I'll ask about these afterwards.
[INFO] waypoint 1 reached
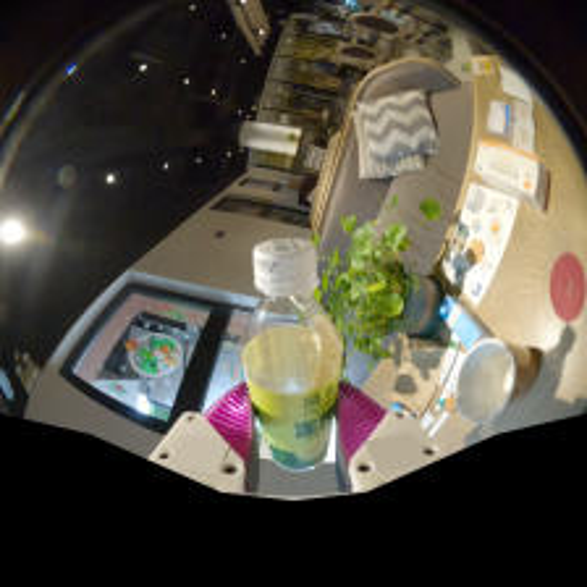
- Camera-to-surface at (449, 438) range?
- 26.2 cm.
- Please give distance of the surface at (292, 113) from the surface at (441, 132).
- 542.3 cm.
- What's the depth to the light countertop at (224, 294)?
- 180.3 cm.
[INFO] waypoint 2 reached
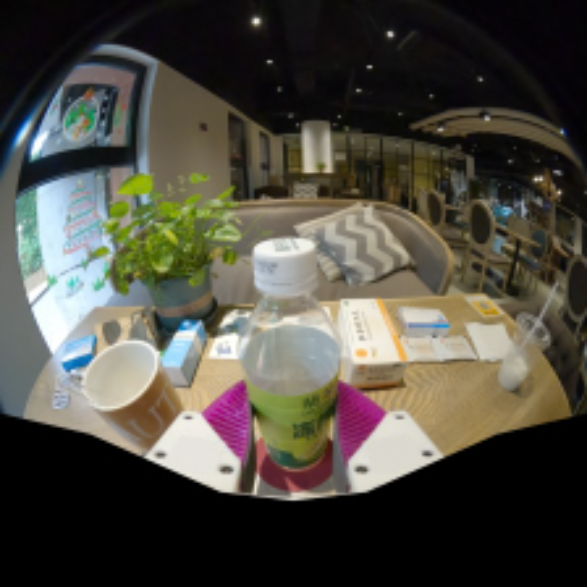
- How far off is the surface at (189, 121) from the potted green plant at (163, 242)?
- 234.7 cm.
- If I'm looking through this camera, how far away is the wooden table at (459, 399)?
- 23.0 cm.
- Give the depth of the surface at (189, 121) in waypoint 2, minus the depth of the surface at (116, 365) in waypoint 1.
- 60.5 cm.
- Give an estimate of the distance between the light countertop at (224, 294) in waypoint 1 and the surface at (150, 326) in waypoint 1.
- 65.3 cm.
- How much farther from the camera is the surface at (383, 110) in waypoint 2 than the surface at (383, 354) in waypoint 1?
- 326.6 cm.
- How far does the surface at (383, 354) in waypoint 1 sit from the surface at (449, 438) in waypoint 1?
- 21.8 cm.
